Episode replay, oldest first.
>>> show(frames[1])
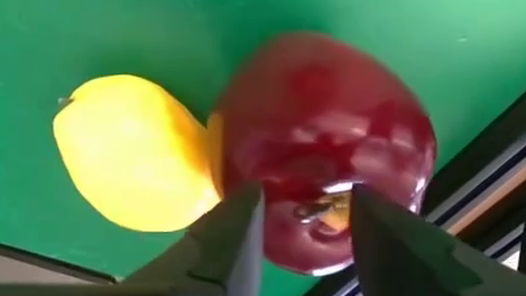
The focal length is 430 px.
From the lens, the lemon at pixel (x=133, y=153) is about 6 inches away.
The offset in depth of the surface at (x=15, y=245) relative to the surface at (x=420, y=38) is 2 inches.
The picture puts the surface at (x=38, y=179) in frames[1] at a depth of 8 inches.
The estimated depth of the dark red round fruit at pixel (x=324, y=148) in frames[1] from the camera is 4 inches.
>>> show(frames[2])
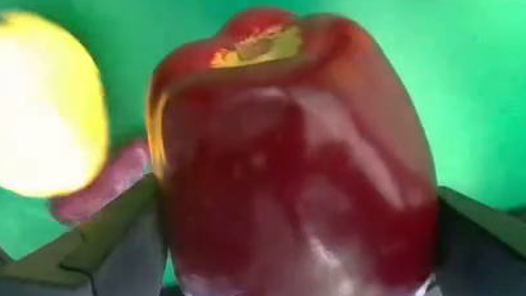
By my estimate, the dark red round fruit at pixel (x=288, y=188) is 3 inches from the camera.
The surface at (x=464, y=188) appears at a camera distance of 9 inches.
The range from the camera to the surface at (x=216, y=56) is 3 inches.
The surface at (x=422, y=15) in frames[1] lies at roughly 7 inches from the camera.
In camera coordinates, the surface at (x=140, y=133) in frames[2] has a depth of 8 inches.
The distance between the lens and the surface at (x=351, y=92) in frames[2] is 3 inches.
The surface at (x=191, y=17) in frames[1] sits 6 inches from the camera.
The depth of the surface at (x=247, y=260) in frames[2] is 3 inches.
